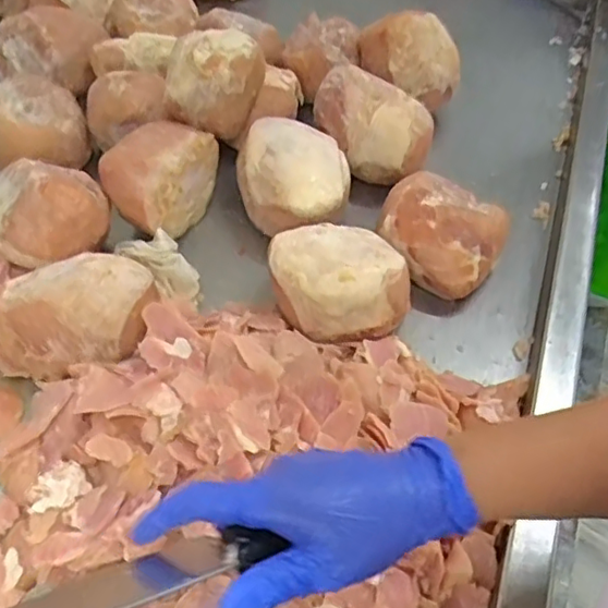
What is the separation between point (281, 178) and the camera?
72.7cm

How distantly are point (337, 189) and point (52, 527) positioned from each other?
1.426 ft

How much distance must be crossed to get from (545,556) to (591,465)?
6.95 inches

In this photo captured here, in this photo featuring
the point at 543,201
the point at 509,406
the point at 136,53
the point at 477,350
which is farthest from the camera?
the point at 136,53

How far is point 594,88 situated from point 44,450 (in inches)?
29.66

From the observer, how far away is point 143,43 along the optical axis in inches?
34.11

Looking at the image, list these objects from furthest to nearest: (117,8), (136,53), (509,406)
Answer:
(117,8), (136,53), (509,406)

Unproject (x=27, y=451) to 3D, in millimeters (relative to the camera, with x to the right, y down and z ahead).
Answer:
(-245, 131, 597)

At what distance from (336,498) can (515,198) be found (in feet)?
1.883

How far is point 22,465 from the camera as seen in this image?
1.912ft

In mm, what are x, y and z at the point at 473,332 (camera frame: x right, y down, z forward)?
(176, 30, 679)

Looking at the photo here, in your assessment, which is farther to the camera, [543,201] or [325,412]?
[543,201]

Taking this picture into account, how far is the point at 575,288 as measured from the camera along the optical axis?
663mm

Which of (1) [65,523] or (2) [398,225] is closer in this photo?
(1) [65,523]

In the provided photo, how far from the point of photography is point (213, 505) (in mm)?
340

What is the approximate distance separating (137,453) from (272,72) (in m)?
0.532

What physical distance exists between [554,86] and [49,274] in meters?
0.808

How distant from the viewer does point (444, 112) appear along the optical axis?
0.937 meters

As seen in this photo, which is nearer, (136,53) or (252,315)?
(252,315)

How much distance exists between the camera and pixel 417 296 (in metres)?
0.720

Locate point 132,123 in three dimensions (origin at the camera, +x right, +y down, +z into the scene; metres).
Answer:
(-0.209, -0.220, 0.815)

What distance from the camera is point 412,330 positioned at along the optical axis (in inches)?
26.82

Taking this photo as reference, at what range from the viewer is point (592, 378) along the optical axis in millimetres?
1701
